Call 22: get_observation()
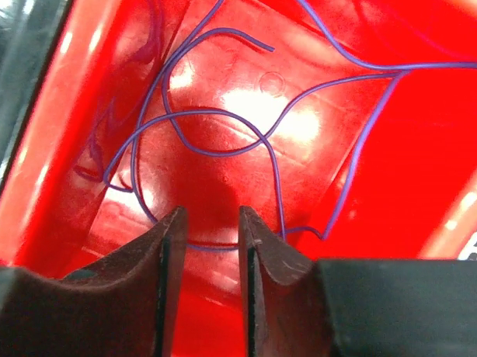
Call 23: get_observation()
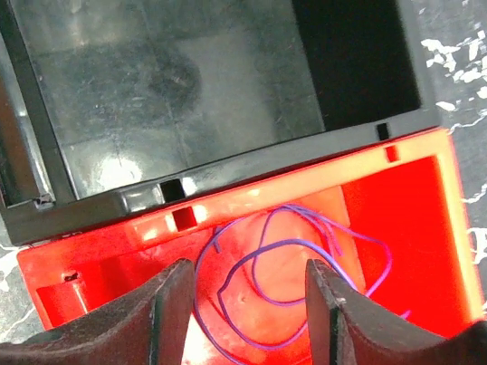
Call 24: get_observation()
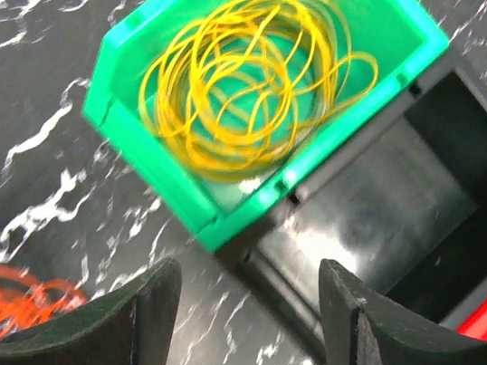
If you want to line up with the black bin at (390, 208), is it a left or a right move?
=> Right
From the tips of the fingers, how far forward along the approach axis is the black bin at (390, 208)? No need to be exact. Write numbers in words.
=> Eleven centimetres
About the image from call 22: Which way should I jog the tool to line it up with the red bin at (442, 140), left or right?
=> Right
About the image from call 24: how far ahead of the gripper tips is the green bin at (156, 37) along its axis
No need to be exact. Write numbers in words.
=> Fourteen centimetres
